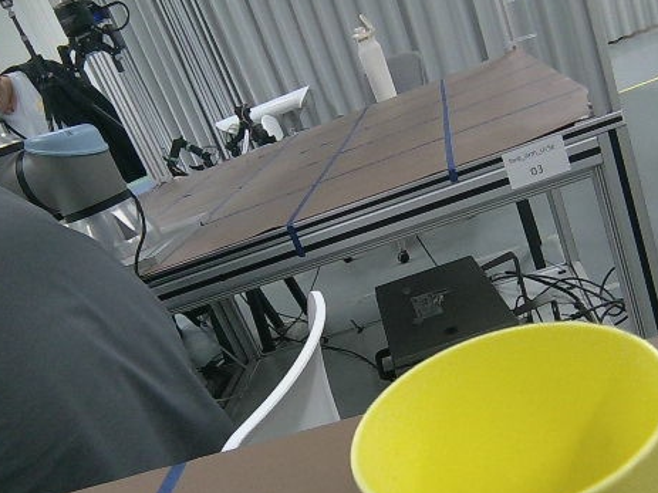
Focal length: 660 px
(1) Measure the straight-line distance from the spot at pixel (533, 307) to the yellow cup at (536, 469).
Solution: Around 148.3 cm.
